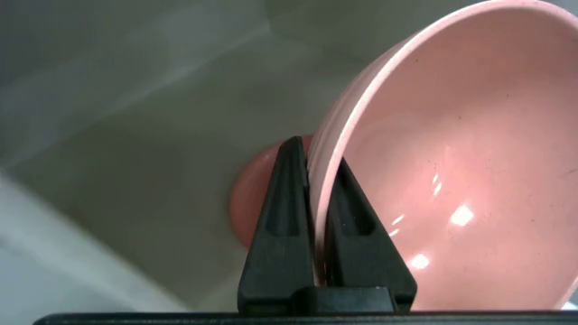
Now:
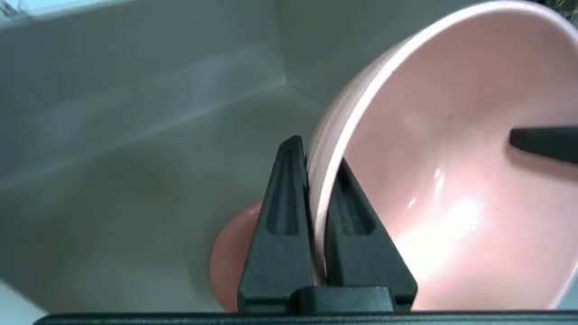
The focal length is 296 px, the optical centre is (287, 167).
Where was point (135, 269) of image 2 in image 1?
[152, 237]
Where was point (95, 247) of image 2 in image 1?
[102, 225]
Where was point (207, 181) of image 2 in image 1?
[205, 140]
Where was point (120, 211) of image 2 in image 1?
[119, 185]
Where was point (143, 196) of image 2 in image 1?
[140, 166]
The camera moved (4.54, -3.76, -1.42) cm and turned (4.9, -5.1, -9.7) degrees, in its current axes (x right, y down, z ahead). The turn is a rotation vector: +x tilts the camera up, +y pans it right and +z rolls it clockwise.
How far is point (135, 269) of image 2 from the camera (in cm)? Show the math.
In image 1: (152, 237)
Lens distortion: small
With the camera's turn undone = (152, 237) rotated by (-4.9, 5.1, 9.7) degrees = (169, 240)
Parallax in x = 169 - 135 = 34 px
Pixels from centre = 169 - 287 = -118 px
Depth = (focal length * move right - pixels from centre * move ahead) / parallax = (296 * 4.54 - (-118) * (-1.42)) / 34 = (1343.84 - 167.56) / 34 = 1176.28 / 34 = 34.6 cm
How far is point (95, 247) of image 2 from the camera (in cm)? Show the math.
In image 1: (102, 225)
Lens distortion: small
With the camera's turn undone = (102, 225) rotated by (-4.9, 5.1, 9.7) degrees = (125, 219)
Parallax in x = 125 - 95 = 30 px
Pixels from centre = 125 - 287 = -162 px
Depth = (focal length * move right - pixels from centre * move ahead) / parallax = (296 * 4.54 - (-162) * (-1.42)) / 30 = (1343.84 - 230.04) / 30 = 1113.8 / 30 = 37.1 cm
